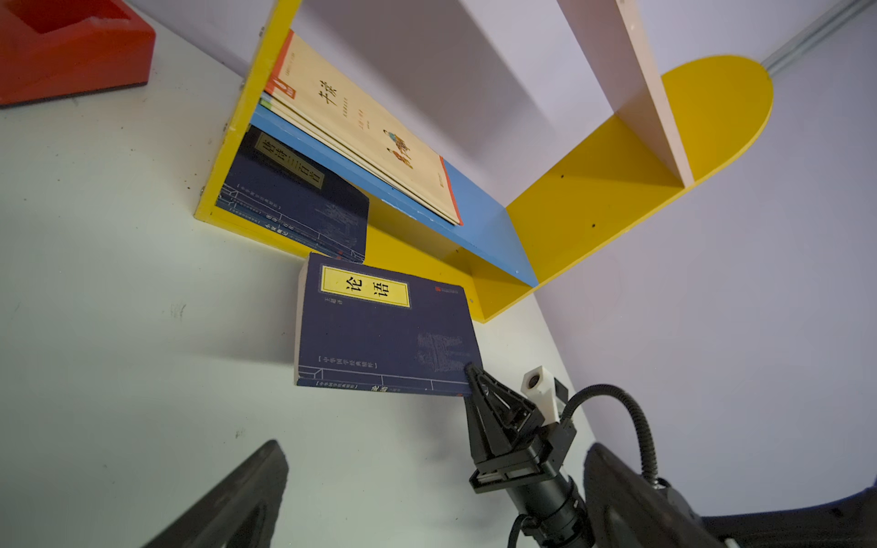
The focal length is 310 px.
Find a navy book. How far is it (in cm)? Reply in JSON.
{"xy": [385, 334], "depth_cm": 28.4}
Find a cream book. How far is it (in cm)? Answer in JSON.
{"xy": [333, 109], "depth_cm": 33.6}
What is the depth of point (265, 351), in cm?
31.3
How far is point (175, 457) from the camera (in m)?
0.23
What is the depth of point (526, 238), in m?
0.61
